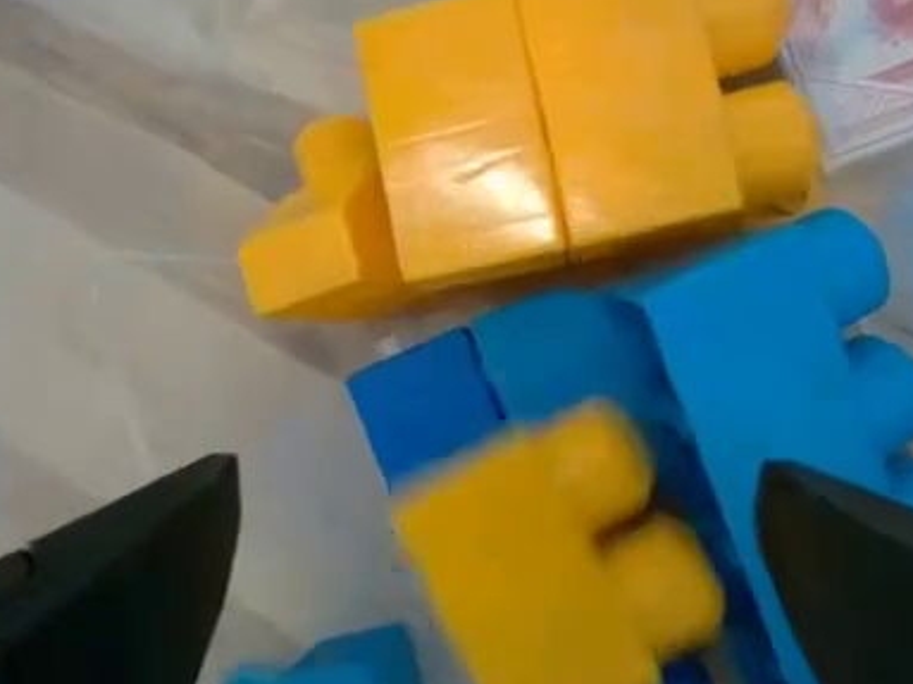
Ignore everything else; how wide is the yellow brick seen at (480,232)? Tell me briefly. -> Somewhere near 3.6 cm.
Give an estimate of the overall length of the yellow brick seen at (480,232). Tell me briefly. -> About 6.4 cm.
Of the two, the yellow brick seen at (480,232) and the blue brick seen at (425,408), which one is farther back? Tell me briefly. -> Farther: the blue brick
